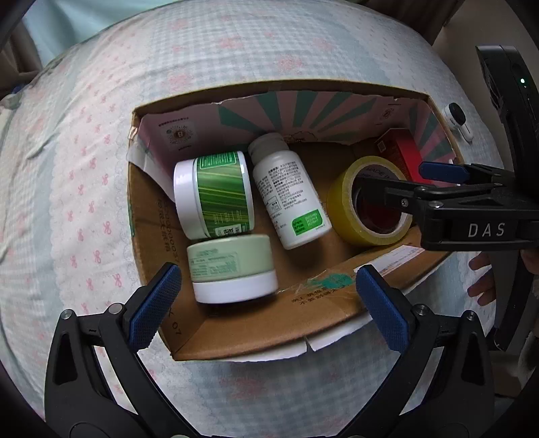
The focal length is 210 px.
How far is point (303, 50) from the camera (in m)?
0.263
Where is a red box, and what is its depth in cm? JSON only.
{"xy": [397, 146], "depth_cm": 20.0}
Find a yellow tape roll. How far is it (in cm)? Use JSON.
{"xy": [347, 224], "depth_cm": 18.0}
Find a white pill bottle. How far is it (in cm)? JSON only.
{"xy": [289, 195], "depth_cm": 15.6}
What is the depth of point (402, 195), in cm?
10.0
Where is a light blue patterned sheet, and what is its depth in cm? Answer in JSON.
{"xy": [124, 66], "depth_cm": 21.9}
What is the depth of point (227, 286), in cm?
12.1
